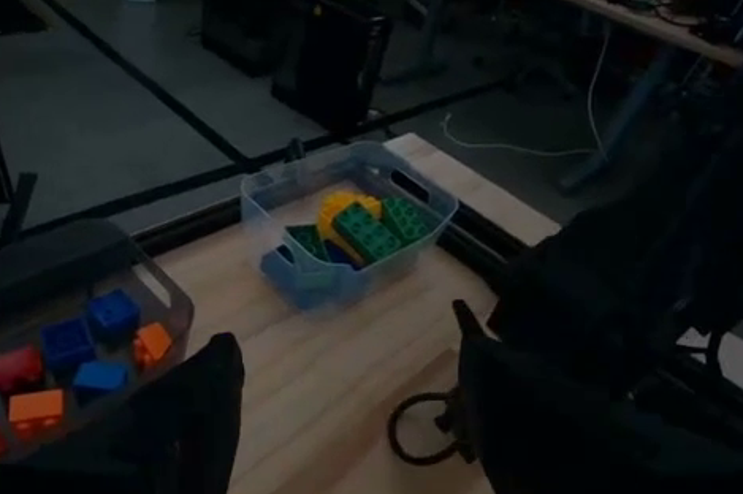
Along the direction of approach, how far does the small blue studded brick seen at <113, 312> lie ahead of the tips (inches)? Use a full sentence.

Moving straight along its axis, the tool tip reaches the level of the small blue studded brick seen at <113, 312> after 11 inches.

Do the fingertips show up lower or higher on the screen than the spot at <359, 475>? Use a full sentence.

The fingertips are higher in the image.

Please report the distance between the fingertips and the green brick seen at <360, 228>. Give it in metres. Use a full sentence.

The Euclidean distance from the gripper fingertips to the green brick seen at <360, 228> is 0.38 metres.

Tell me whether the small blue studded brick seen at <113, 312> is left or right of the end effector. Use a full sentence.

Horizontally, the small blue studded brick seen at <113, 312> is offset from the gripper to the left.

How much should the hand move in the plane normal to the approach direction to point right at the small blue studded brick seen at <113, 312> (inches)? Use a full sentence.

The in-plane displacement from the gripper axis to the small blue studded brick seen at <113, 312> amounts to 7 inches to the left and 5 inches down.

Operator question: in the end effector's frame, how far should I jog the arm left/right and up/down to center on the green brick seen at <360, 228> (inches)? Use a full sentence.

To line the gripper up with the green brick seen at <360, 228> in its own frame, it should move 1 inch to the right and 3 inches down.

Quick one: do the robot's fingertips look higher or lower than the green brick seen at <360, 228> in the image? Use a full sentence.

In the image, the robot's fingertips appear lower than the green brick seen at <360, 228>.

